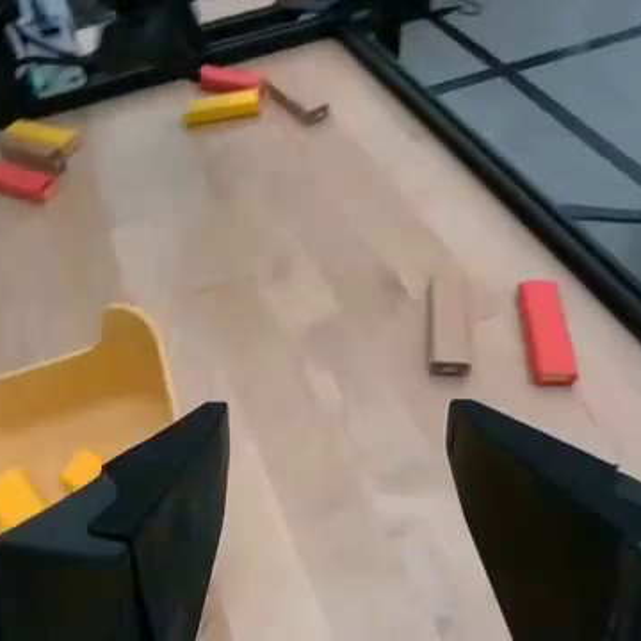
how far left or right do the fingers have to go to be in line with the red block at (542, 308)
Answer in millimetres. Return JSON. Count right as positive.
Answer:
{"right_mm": 152}
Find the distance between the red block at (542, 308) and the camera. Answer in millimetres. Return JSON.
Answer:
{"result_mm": 369}
